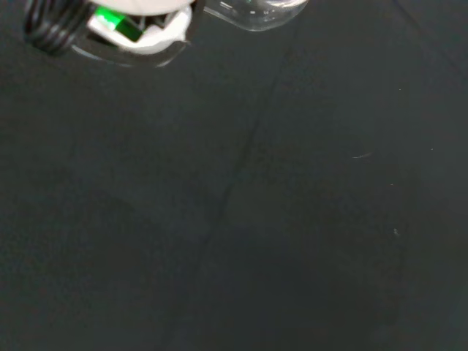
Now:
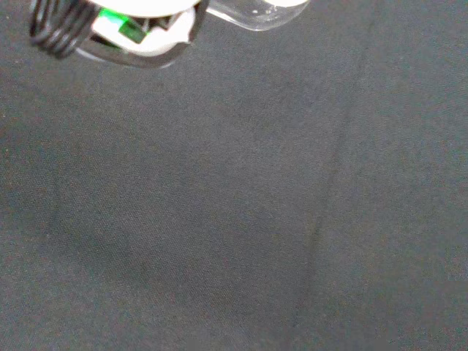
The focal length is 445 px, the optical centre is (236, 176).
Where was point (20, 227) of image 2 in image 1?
[50, 154]
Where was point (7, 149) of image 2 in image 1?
[46, 105]
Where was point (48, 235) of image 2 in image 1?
[67, 162]
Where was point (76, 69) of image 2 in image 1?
[92, 60]
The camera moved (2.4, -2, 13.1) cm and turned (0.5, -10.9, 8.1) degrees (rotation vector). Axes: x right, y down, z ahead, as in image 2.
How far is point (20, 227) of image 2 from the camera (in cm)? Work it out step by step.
In image 1: (50, 154)
Lens distortion: small
With the camera's turn undone = (50, 154) rotated by (-0.5, 10.9, -8.1) degrees = (142, 178)
Disparity in x = 142 - 20 = 122 px
Pixels from centre = 142 - 236 = -94 px
Depth = (focal length * move right - pixels from centre * move ahead) / disparity = (445 * 2.4 - (-94) * 13.1) / 122 = (1068 - (-1231.4)) / 122 = 2299.4 / 122 = 18.8 cm
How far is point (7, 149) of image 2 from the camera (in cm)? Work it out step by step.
In image 1: (46, 105)
Lens distortion: small
With the camera's turn undone = (46, 105) rotated by (-0.5, 10.9, -8.1) degrees = (132, 133)
Disparity in x = 132 - 7 = 125 px
Pixels from centre = 132 - 236 = -104 px
Depth = (focal length * move right - pixels from centre * move ahead) / disparity = (445 * 2.4 - (-104) * 13.1) / 125 = (1068 - (-1362.4)) / 125 = 2430.4 / 125 = 19.4 cm
